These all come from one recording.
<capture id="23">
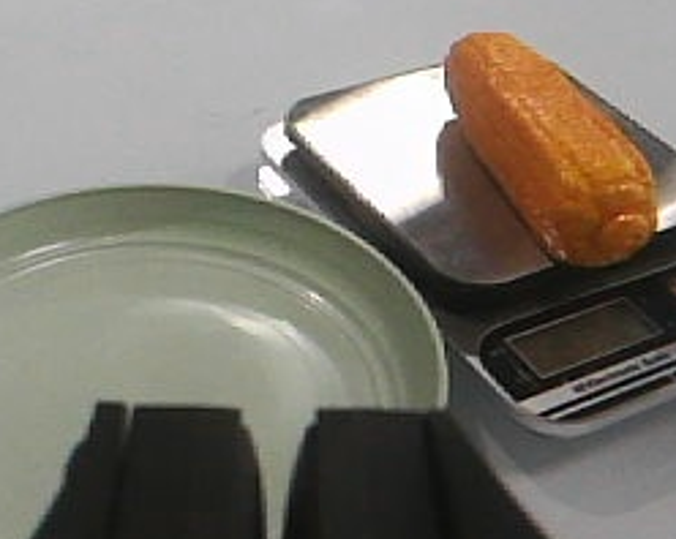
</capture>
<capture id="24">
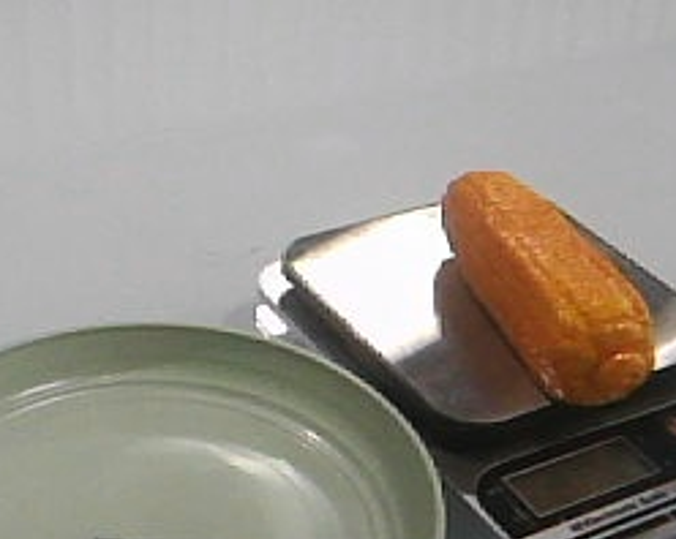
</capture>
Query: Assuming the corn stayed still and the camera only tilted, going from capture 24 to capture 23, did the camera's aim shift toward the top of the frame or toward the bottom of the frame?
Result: toward the bottom of the frame
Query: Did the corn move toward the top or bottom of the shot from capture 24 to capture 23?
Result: top
